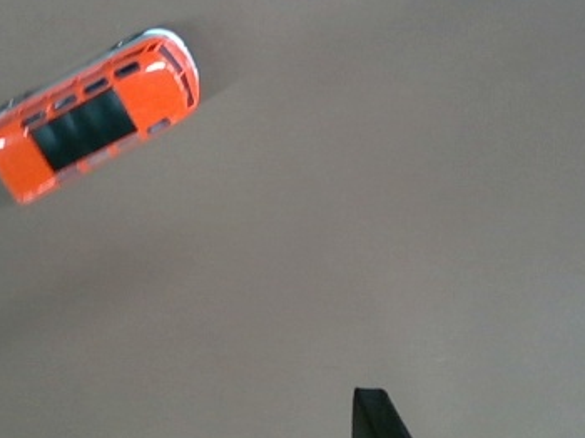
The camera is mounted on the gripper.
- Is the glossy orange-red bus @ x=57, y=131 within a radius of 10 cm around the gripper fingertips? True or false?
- false
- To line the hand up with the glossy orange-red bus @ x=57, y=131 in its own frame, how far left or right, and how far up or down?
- 6.7 cm to the left, 6.1 cm up
